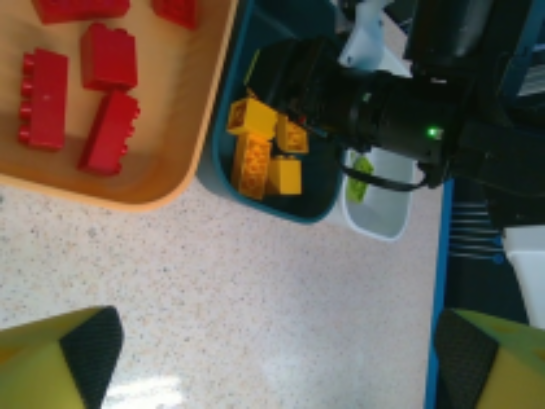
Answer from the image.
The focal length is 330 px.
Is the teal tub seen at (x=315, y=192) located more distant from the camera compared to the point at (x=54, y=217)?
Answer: yes
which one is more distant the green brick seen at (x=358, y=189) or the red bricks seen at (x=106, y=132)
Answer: green brick
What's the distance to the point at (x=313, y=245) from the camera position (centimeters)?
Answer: 44.0
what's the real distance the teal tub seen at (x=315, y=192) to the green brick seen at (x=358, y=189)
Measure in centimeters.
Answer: 12.6
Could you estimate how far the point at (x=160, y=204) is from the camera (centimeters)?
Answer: 23.9
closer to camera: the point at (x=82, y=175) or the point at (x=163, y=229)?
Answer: point at (x=82, y=175)
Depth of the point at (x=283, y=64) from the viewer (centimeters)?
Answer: 27.4
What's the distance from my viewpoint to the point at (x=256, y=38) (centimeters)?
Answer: 37.2
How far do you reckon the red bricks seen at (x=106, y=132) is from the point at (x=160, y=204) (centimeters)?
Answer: 6.8
